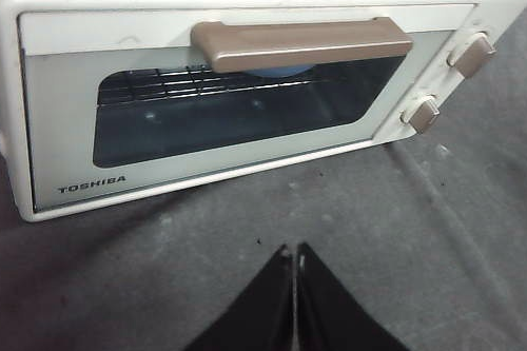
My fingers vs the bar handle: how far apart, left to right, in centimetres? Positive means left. 1.7
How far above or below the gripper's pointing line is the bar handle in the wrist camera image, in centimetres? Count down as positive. -3.3
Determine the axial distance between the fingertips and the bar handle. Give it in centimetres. 14.0
